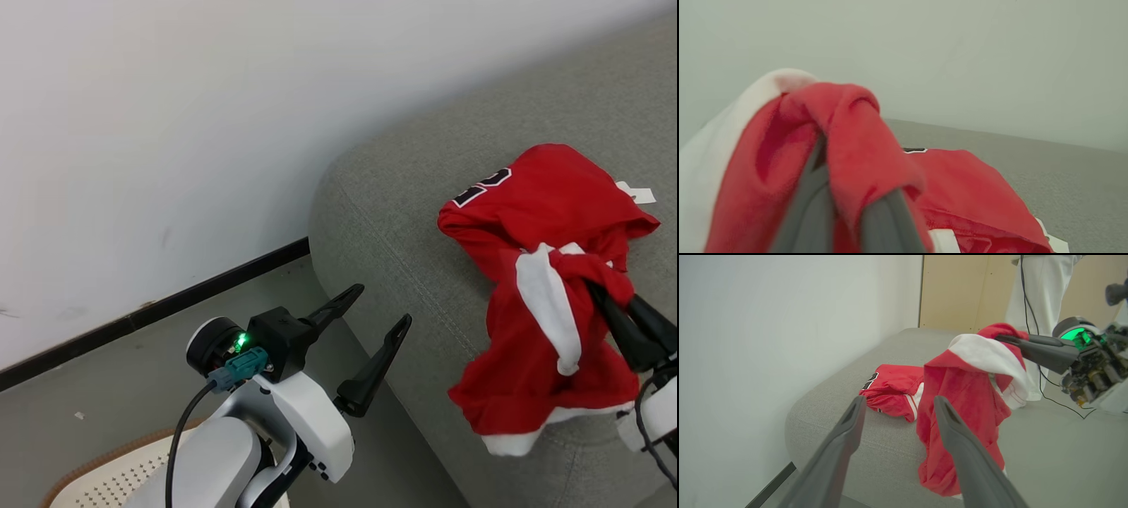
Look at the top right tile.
Question: Where along the depth axis is the jersey located at (975, 198), counting from the camera (meters)?
Answer: The camera is 0.311 m from the jersey located at (975, 198).

Question: What's the distance to the spot at (1012, 9) from the camera position (meters)?
Answer: Depth: 0.620 m.

Question: What's the distance from my viewpoint to the spot at (973, 63) (meters)?
Answer: Maybe 0.668 m.

Question: Camera-to-spot at (1103, 130) range (meters)?
Answer: The depth is 0.808 m.

